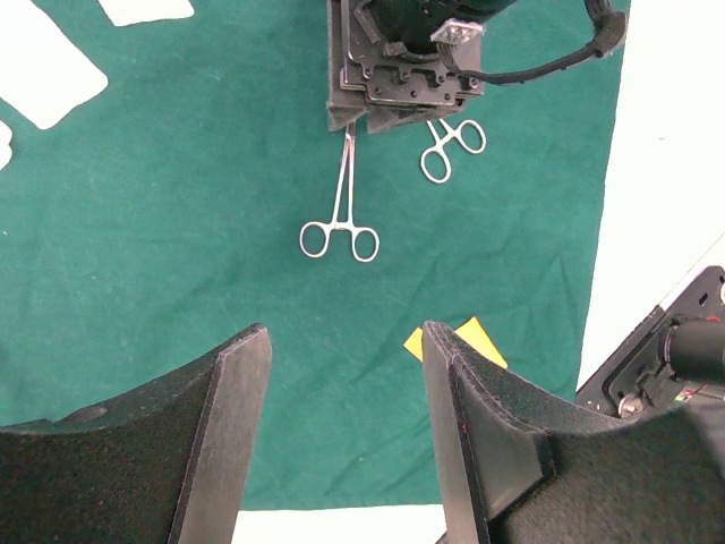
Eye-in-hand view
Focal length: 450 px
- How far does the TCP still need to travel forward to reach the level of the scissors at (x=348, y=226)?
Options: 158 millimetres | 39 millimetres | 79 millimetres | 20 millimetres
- 158 millimetres
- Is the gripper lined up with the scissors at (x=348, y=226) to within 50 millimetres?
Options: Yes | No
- No
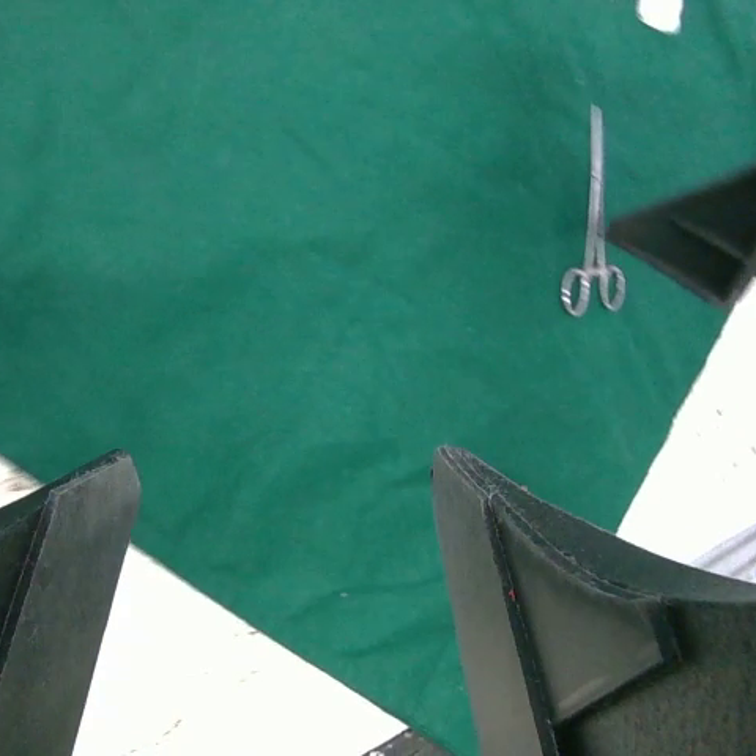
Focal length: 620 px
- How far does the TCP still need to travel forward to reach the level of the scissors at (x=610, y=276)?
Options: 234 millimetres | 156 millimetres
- 234 millimetres
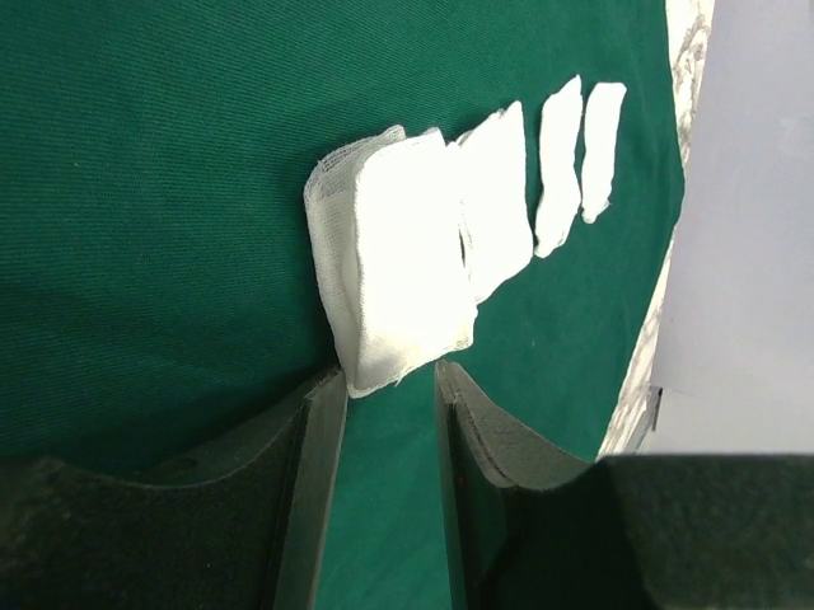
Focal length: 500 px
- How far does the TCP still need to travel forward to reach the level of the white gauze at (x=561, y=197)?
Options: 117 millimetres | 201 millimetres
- 117 millimetres
